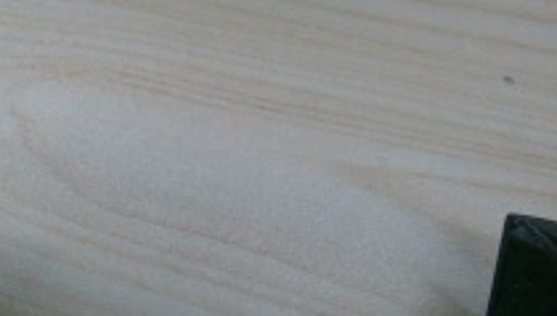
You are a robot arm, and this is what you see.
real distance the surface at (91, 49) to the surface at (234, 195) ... 47mm
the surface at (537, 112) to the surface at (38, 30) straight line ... 107mm
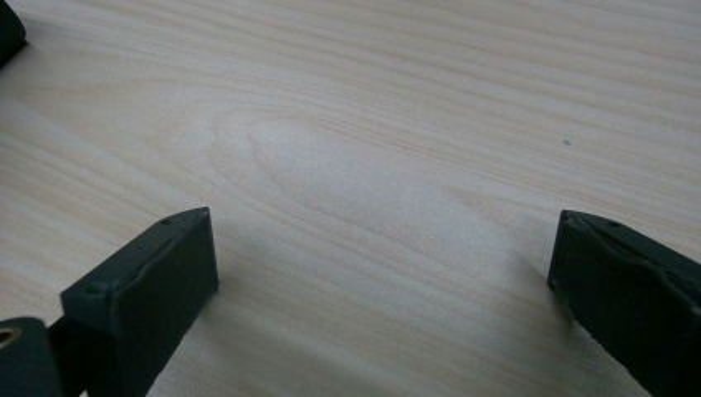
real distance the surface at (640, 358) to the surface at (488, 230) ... 46mm
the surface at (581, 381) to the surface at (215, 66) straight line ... 148mm
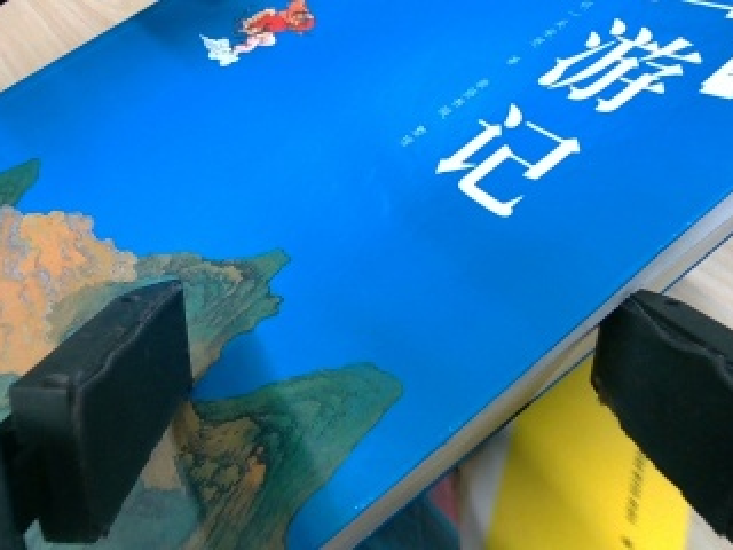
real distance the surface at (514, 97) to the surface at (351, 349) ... 64mm
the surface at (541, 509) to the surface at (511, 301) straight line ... 117mm
